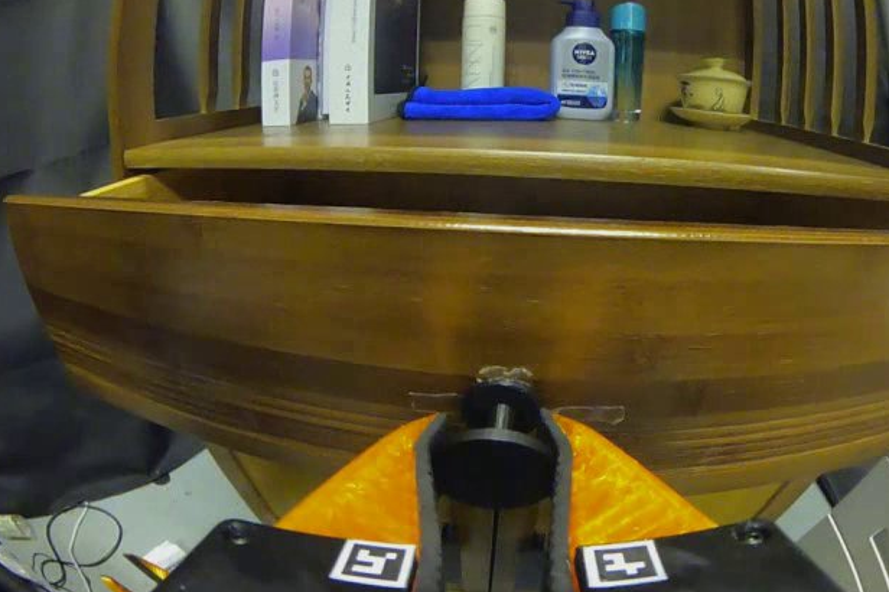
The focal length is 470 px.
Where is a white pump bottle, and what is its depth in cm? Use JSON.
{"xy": [482, 20], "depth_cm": 41.7}
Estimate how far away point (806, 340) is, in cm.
14.8
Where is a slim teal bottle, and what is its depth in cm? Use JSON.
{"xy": [624, 16], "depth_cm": 40.8}
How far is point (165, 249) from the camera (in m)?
0.154
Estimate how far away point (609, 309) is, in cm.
14.7
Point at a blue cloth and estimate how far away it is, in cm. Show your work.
Location: (482, 103)
Endpoints: (406, 102), (559, 104)
Apparent size = sqrt((559 - 406)^2 + (104 - 102)^2) = 153 px
True size: about 13.2 cm
Depth = focal length * true size / apparent size = 470 * 13.2 / 153 = 40.5 cm
